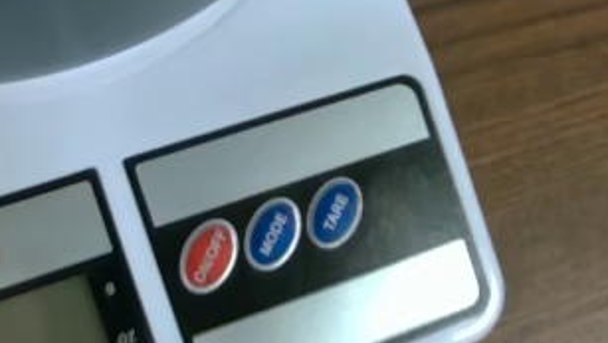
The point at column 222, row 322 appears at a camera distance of 5.2 inches.
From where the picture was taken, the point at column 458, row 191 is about 5.9 inches away.
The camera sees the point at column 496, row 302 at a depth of 5.9 inches.
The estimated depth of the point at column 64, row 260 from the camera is 4.9 inches.
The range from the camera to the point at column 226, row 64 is 5.5 inches.
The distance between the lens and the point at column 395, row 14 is 6.1 inches.
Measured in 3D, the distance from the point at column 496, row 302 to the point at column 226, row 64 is 3.2 inches.
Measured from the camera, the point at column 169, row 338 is 5.1 inches away.
